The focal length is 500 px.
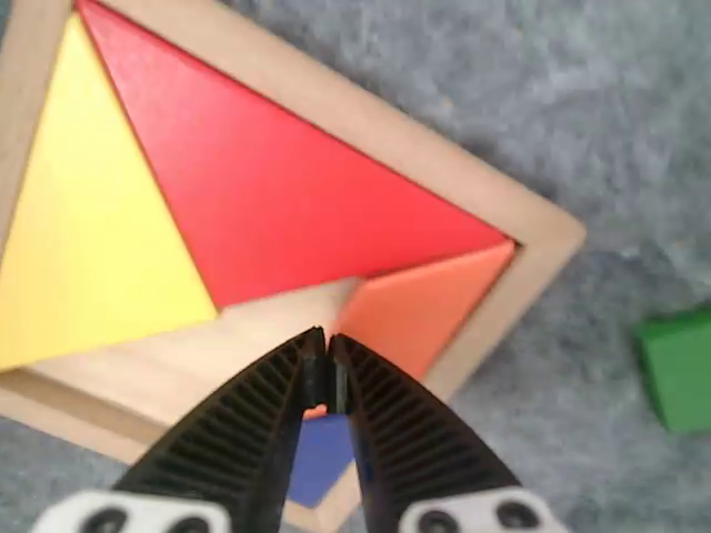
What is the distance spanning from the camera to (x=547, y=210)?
0.366 feet

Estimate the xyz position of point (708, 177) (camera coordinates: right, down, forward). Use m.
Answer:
(0.083, -0.019, 0.117)

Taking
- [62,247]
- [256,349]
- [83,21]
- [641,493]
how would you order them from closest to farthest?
1. [83,21]
2. [62,247]
3. [256,349]
4. [641,493]

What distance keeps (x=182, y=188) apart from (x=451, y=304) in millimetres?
68

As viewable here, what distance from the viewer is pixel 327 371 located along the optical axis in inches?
4.93

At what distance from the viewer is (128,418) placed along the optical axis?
149 millimetres

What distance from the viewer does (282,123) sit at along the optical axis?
0.104 meters

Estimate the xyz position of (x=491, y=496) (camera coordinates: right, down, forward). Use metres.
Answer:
(0.021, 0.035, 0.076)

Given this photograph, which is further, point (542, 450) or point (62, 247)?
point (542, 450)

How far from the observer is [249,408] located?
3.83 inches

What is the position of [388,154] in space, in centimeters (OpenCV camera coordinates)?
(0.8, -2.2, 10.6)

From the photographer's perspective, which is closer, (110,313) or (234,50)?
(234,50)

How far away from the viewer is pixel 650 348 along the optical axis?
12.9cm

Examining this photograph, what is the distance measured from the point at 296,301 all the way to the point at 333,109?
0.173ft

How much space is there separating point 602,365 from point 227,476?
107 millimetres

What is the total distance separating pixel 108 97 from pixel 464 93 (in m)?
0.074

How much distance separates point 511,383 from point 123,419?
113 mm

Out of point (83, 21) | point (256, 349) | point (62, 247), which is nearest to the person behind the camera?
point (83, 21)

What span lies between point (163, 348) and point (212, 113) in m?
0.070

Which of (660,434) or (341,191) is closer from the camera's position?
(341,191)

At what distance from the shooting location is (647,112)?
0.111 m

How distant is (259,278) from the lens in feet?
0.399

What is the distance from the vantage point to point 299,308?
0.439 ft
